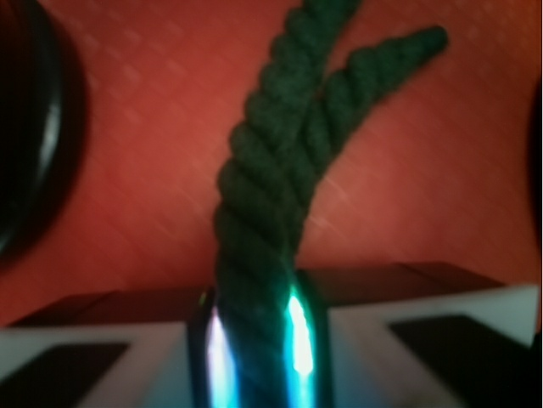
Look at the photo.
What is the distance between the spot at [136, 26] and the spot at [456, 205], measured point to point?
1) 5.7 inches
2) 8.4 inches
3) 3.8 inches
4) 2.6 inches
3
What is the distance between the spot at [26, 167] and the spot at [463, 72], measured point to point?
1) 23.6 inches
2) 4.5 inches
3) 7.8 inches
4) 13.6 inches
2
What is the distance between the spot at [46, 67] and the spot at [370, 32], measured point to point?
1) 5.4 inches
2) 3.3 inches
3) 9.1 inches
2
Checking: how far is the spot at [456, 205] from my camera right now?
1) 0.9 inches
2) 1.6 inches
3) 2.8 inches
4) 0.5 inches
3
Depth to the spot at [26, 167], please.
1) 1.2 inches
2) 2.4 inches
2
